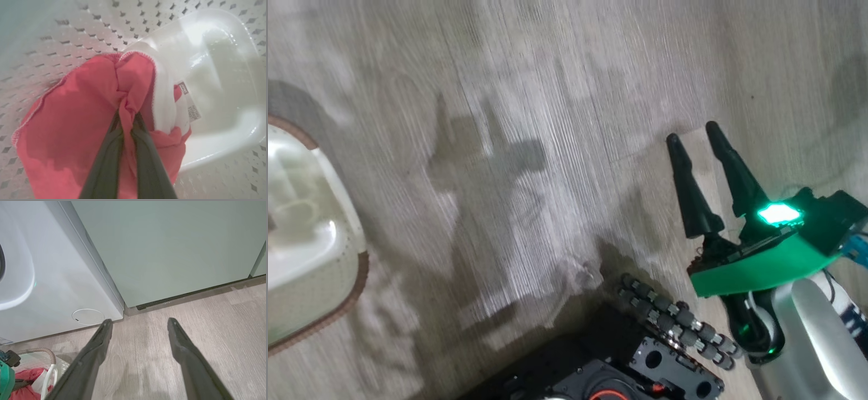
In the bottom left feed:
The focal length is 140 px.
dist the wood-grain floor near x=238, y=333 to the washing machine near x=52, y=283 (cm)?
56.6
what depth is the washing machine near x=52, y=283 at
In cm, please.
35.5
Need to know how much deeper the surface at x=73, y=333 is than the surface at x=73, y=305. In cm, please.
15.5
need distance the surface at x=52, y=292 to the surface at x=73, y=333
In cm, please.
27.1
Could you estimate how far the wood-grain floor near x=238, y=333 is from the camera (cm)?
41.0
What's the depth to the surface at x=52, y=292 (cm)?
38.0
